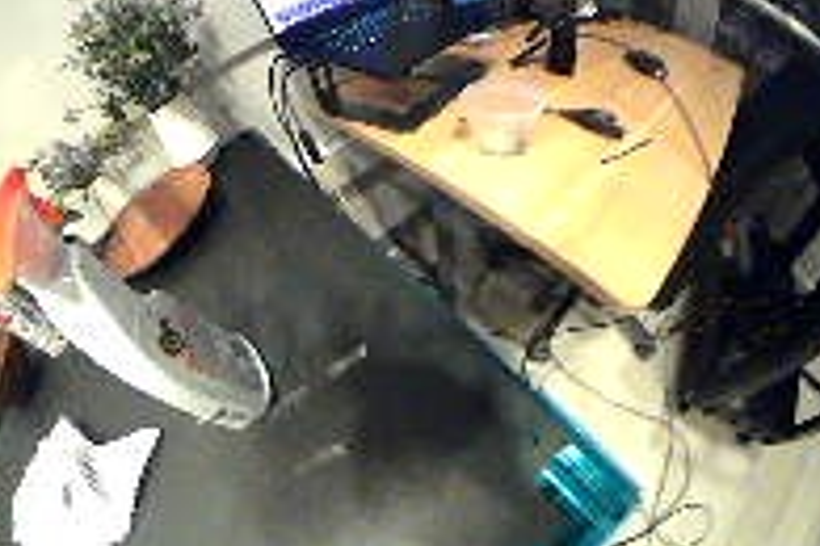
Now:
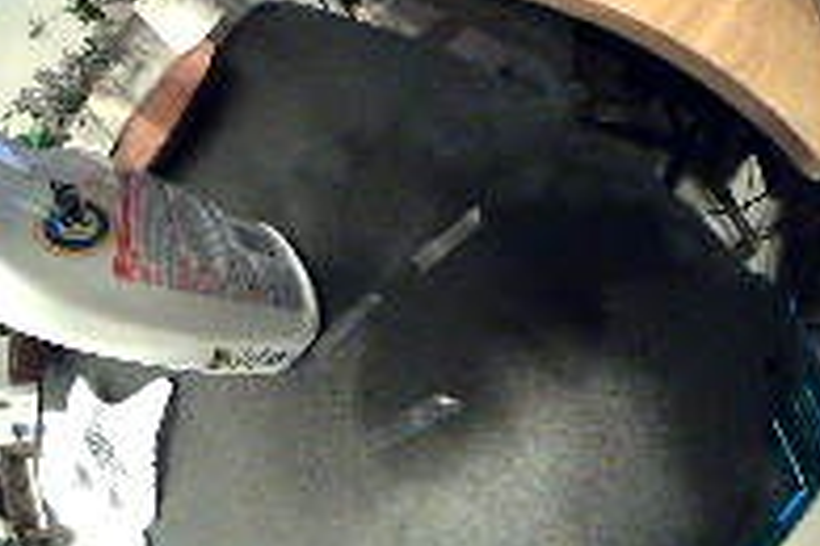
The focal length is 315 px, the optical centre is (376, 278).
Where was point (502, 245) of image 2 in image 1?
[376, 367]
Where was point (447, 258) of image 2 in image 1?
[347, 373]
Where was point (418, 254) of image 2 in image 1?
[330, 368]
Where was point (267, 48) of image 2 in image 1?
[247, 183]
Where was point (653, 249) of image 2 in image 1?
[459, 373]
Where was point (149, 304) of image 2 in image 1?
[199, 384]
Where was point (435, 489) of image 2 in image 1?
[330, 499]
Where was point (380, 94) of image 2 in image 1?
[322, 258]
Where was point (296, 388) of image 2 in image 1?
[248, 440]
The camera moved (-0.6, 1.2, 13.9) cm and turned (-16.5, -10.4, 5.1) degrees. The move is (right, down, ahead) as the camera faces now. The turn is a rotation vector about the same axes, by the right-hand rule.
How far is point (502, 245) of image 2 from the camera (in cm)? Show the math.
Match in image 1: (376, 367)
Lens distortion: small
Corrected for the turn = (376, 367) rotated by (16.5, 10.4, -5.1) degrees = (437, 272)
Shift in x = 437 - 502 = -65 px
Pixels from centre = 437 - 376 = 61 px
Depth = (focal length × move right - pixels from centre × move ahead) / shift = (315 × (-0.6) - 61 × 13.9) / (-65) = (-189 - 847.9) / (-65) = -1036.9 / (-65) = 16.0 cm
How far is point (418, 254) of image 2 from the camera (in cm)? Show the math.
Match in image 1: (330, 368)
Lens distortion: small
Corrected for the turn = (330, 368) rotated by (16.5, 10.4, -5.1) degrees = (392, 276)
Shift in x = 392 - 418 = -26 px
Pixels from centre = 392 - 376 = 16 px
Depth = (focal length × move right - pixels from centre × move ahead) / shift = (315 × (-0.6) - 16 × 13.9) / (-26) = (-189 - 222.4) / (-26) = -411.4 / (-26) = 15.8 cm
